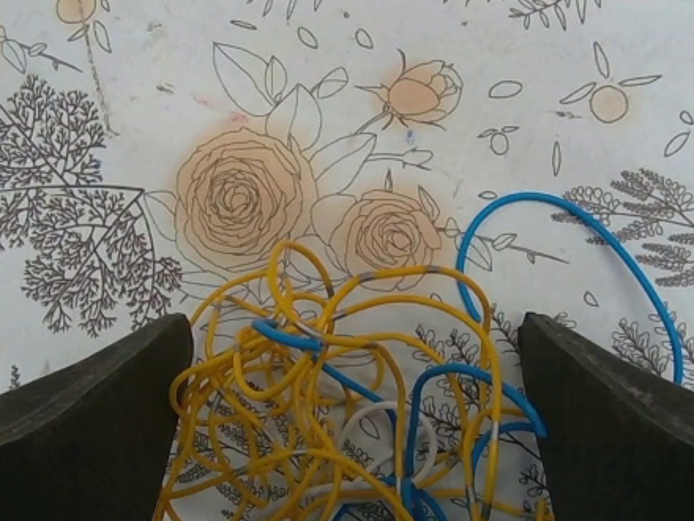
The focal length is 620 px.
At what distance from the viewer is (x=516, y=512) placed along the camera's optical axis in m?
0.152

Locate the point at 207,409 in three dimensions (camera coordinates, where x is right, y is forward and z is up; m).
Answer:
(-0.037, 0.166, -0.039)

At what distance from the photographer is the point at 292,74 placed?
0.167 meters

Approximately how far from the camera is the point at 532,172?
15.4 cm

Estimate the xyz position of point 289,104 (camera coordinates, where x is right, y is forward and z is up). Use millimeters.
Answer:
(-15, 167, 42)

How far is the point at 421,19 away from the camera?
161 mm

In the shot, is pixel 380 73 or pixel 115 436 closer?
pixel 115 436

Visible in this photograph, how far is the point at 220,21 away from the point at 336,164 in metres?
0.053

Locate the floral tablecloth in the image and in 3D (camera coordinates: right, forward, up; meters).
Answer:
(486, 24), at (0.036, 0.158, 0.061)

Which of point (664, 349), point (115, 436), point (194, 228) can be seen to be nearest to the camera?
point (115, 436)

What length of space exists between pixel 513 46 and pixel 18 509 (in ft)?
0.469

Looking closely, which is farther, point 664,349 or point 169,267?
point 169,267

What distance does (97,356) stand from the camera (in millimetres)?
114

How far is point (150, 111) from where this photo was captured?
174mm

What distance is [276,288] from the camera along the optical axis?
16.1 centimetres

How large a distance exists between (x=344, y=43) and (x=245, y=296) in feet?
0.238

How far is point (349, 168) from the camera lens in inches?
6.42
